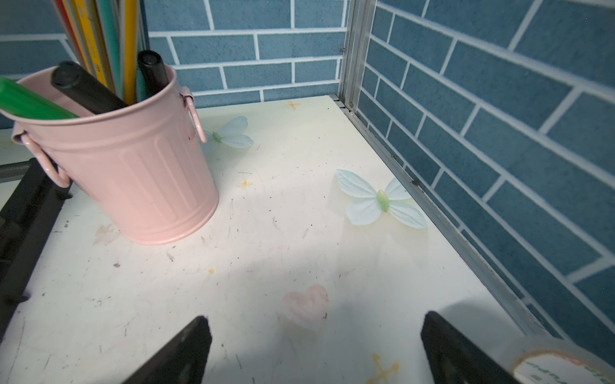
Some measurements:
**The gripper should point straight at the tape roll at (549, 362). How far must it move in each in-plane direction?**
The offset is 14.4 cm to the right and 5.3 cm down.

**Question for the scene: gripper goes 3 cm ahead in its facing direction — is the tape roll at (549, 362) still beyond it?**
nope

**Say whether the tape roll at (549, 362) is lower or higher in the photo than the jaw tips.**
The tape roll at (549, 362) is lower in the photo.

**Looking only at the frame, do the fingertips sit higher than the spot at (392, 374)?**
Yep.

